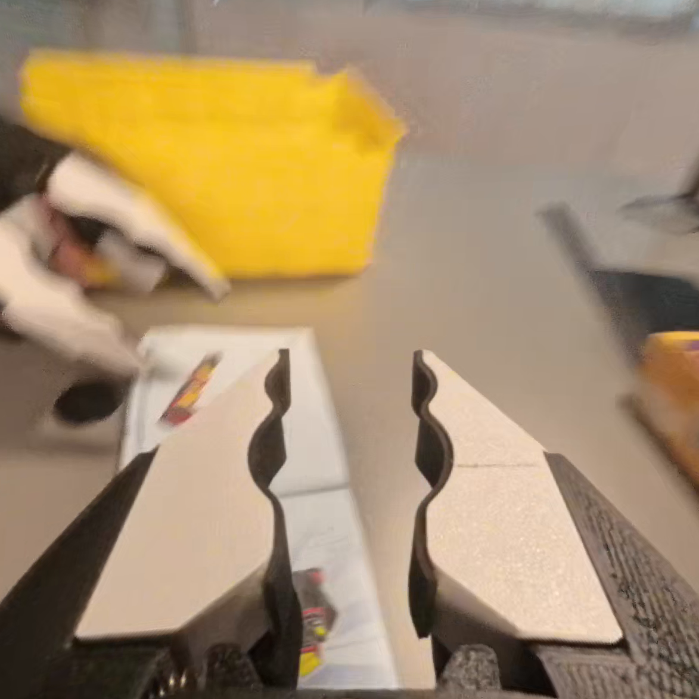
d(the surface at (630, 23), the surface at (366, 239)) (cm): 275.9
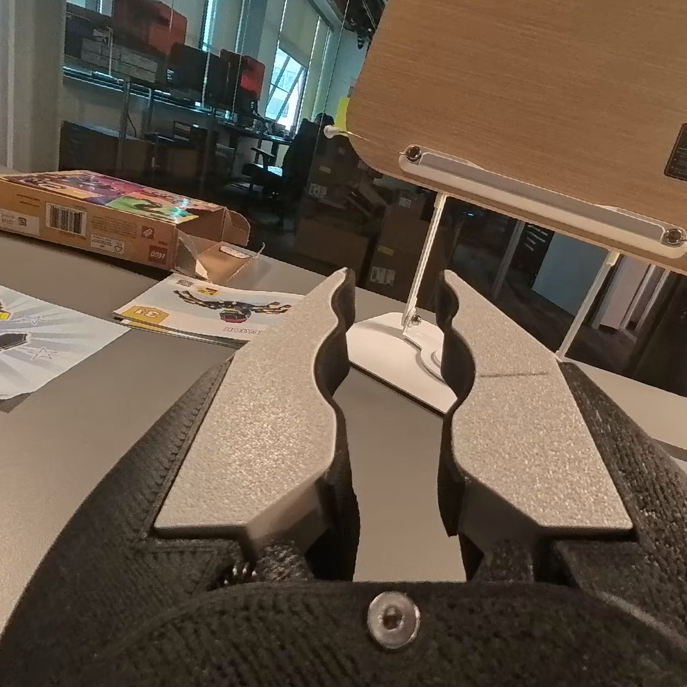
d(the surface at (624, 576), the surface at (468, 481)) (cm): 2.4
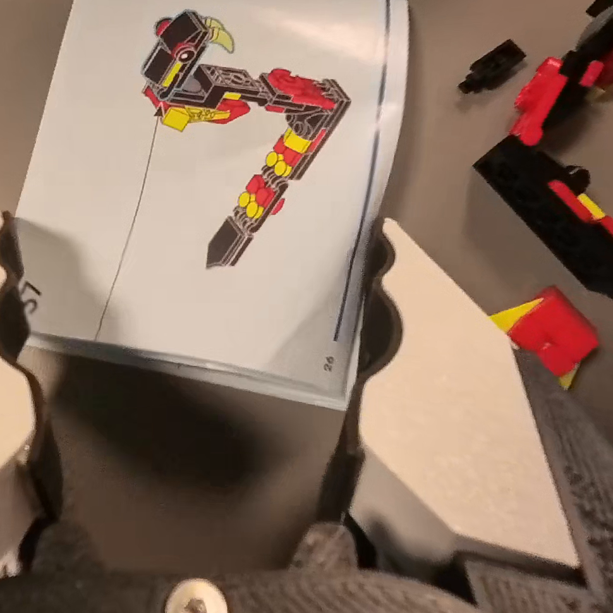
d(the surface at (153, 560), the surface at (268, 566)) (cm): 2.9
